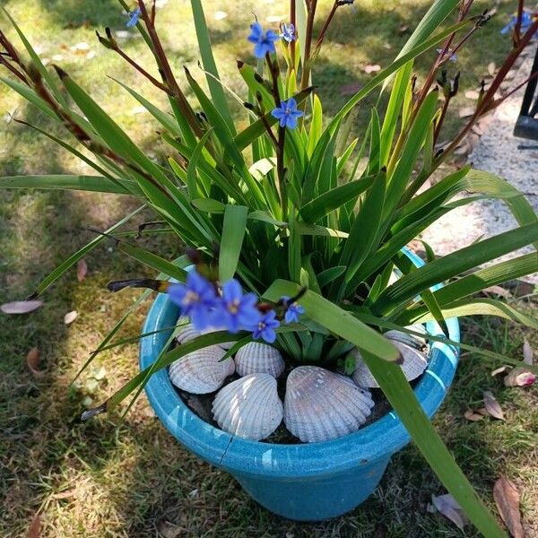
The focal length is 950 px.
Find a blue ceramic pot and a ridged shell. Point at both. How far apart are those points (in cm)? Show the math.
Blue ceramic pot: pixel (296, 464), depth ≈ 81.7 cm
Ridged shell: pixel (324, 404), depth ≈ 85.8 cm
Gap in the image plane ≈ 5.3 cm
Depth gap = 85.8 − 81.7 = 4.1 cm
Straight-line distance = √(gap in the image plane² + depth gap²) = √(5.3² + 4.1²) = 6.7 cm
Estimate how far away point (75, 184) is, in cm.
83.3
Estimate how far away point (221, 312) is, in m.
0.535
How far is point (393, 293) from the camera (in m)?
0.842
